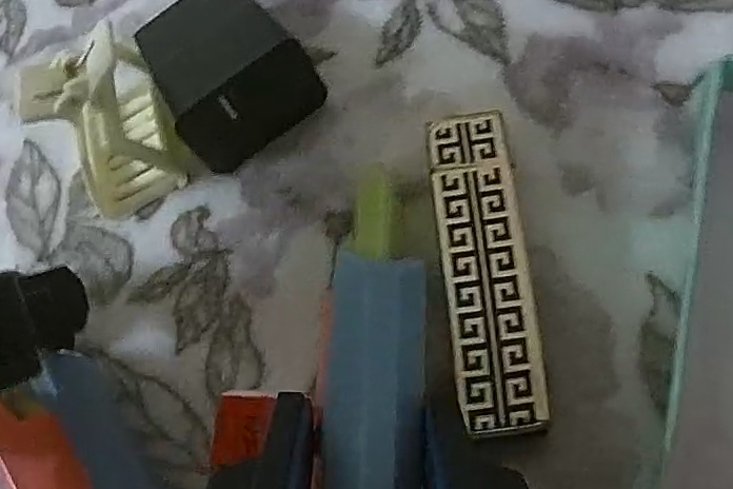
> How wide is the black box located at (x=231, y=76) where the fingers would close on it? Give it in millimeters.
38 millimeters.
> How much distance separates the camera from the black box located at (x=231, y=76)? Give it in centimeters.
17.0 centimeters.
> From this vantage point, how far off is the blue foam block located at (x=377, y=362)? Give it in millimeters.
113 millimeters.
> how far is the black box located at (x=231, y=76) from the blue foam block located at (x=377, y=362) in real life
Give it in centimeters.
9.5 centimeters.
